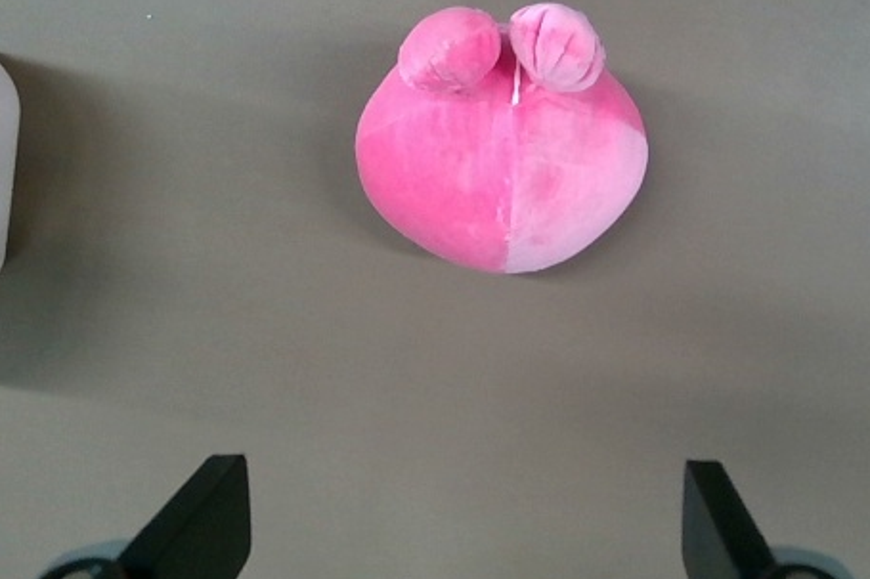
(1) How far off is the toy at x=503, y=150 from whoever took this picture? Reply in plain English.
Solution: I'd estimate 423 mm.
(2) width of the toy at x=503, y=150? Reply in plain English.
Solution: About 184 mm.
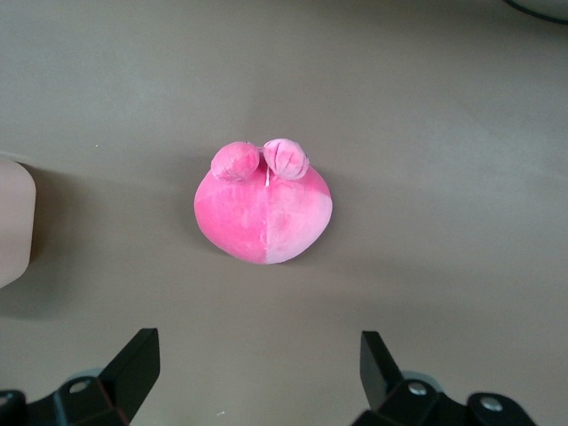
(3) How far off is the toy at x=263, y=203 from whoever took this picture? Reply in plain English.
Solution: I'd estimate 414 mm.
